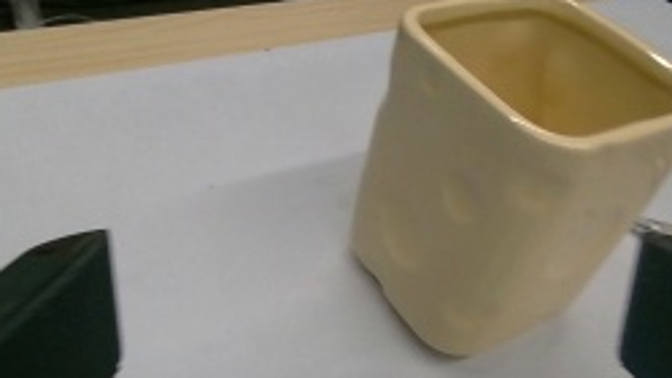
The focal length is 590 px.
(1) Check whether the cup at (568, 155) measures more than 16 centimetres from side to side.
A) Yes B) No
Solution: B
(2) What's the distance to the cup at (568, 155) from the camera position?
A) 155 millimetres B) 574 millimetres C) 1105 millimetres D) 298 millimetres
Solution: A
